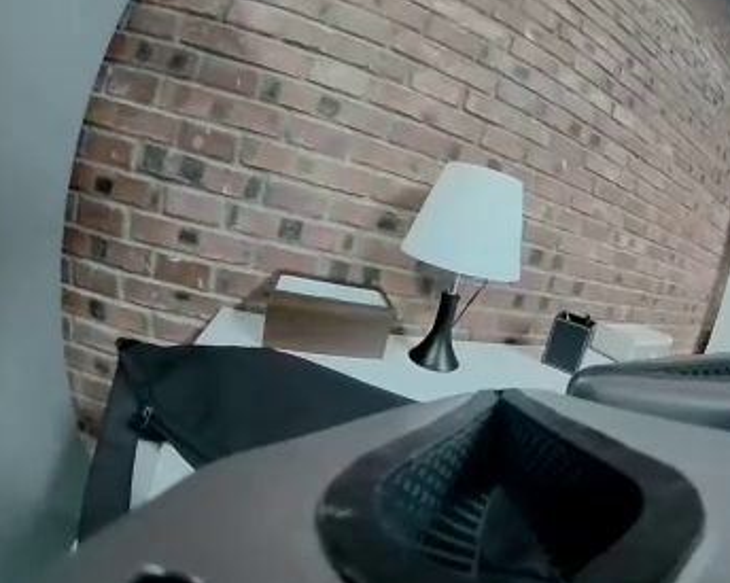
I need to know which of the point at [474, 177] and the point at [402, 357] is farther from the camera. The point at [402, 357].
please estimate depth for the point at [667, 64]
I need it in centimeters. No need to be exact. Approx. 56 centimetres.
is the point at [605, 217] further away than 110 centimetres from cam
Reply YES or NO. NO.
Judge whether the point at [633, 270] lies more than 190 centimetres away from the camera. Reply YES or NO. NO.
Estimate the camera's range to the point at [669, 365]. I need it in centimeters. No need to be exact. Approx. 8 centimetres.
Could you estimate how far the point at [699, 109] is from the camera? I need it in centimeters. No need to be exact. Approx. 62 centimetres.
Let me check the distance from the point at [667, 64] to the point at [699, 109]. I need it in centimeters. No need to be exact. Approx. 27 centimetres.
